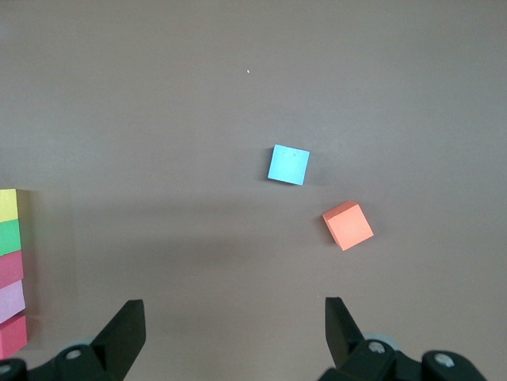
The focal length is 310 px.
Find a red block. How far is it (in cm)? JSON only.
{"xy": [13, 329], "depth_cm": 58.7}
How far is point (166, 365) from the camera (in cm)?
62.3
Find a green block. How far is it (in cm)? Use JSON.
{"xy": [9, 228], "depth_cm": 58.5}
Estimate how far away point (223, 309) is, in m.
0.61
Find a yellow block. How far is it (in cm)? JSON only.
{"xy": [8, 194], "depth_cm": 58.4}
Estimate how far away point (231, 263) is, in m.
0.60
